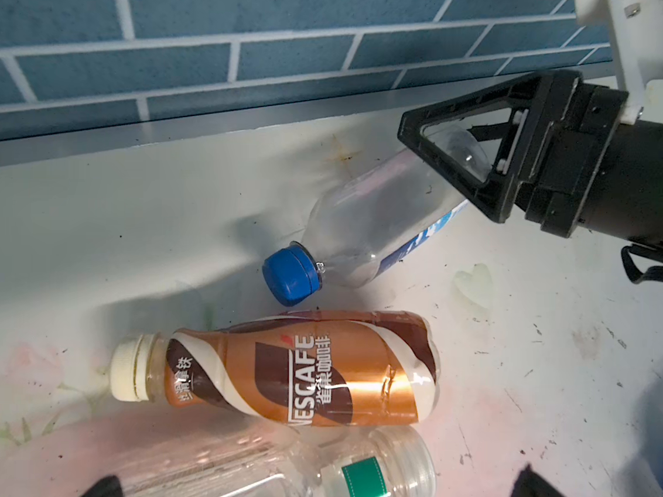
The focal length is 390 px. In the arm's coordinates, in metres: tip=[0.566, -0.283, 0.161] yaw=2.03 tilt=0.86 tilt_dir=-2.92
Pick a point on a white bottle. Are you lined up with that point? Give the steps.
White bottle: at (375, 217)
Where the gripper would land if it went straight down: (242, 453)
Error right in the picture ~ 0.063 m
Error up in the picture ~ 0.118 m
Picture right, in the arm's axes = (cos(yaw), sin(yaw)) = (cos(2.03), sin(2.03)) = (-0.443, 0.896)
Picture up, in the arm's axes = (-sin(yaw), cos(yaw)) = (-0.896, -0.443)
Move = error right * picture right + error up * picture up = 0.063 * (-0.443, 0.896) + 0.118 * (-0.896, -0.443) = (-0.134, 0.004) m
Target = tip + move = (0.566, -0.283) + (-0.134, 0.004) = (0.432, -0.279) m
Distance to move = sqrt((-0.134)**2 + 0.004**2) = 0.134 m
Lined up (within 0.02 m)? 0.134 >= 0.02, so no
